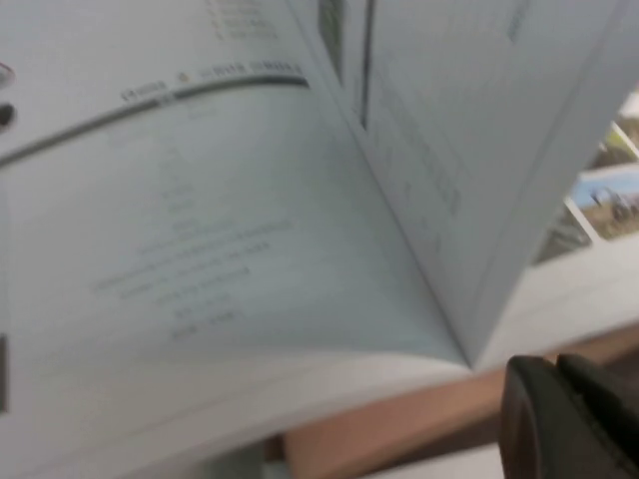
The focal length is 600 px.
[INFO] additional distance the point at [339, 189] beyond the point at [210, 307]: 3.3 cm
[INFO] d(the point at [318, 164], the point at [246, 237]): 4.8 cm
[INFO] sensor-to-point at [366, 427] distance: 19.1 cm
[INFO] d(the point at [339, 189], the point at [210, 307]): 7.4 cm
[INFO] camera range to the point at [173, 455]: 18.5 cm
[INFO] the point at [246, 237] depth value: 23.2 cm
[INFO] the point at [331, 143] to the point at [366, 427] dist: 12.5 cm
